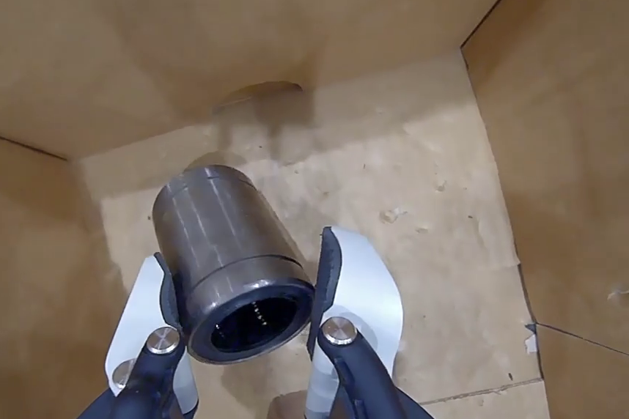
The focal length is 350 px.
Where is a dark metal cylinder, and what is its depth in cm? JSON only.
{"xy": [229, 237], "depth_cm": 11.6}
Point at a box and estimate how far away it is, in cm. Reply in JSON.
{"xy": [622, 178], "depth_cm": 10.4}
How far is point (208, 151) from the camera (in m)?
0.191
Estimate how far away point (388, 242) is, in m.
0.182
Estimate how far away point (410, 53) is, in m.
0.161
